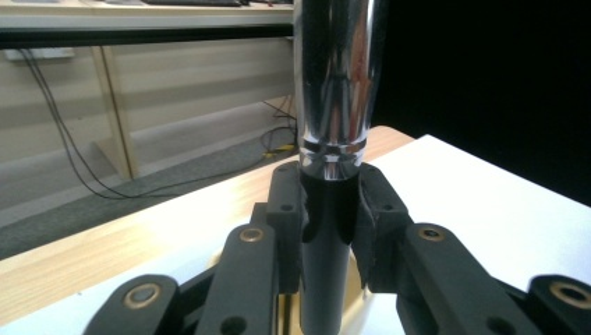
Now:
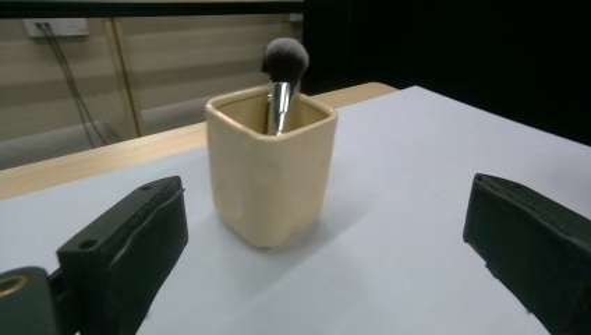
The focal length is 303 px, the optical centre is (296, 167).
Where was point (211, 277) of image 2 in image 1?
out of view
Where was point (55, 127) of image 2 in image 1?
[34, 153]
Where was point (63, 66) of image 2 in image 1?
[43, 89]
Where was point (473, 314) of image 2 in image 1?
out of view
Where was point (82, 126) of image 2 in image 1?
[65, 152]
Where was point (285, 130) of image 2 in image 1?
hidden
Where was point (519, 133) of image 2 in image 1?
[551, 203]
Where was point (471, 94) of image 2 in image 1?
[479, 127]
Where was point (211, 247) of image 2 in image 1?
out of view
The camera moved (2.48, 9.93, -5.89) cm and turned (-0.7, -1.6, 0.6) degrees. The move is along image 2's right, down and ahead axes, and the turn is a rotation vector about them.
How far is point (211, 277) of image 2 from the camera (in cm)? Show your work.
Match in image 1: out of view, so can't triangulate
Estimated depth: about 22.7 cm
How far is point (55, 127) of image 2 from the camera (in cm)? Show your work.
Match in image 1: (34, 153)
Lens distortion: small
With the camera's turn undone = (34, 153) rotated by (0.7, 1.6, -0.6) degrees = (48, 152)
Parallax in y = 152 - 127 = 25 px
Pixels from centre = 152 - 167 = -15 px
Depth = (focal length * move down - pixels from centre * move ahead) / parallax = (303 * 9.93 - (-15) * (-5.89)) / 25 = (3008.79 - 88.35) / 25 = 2920.44 / 25 = 116.8 cm
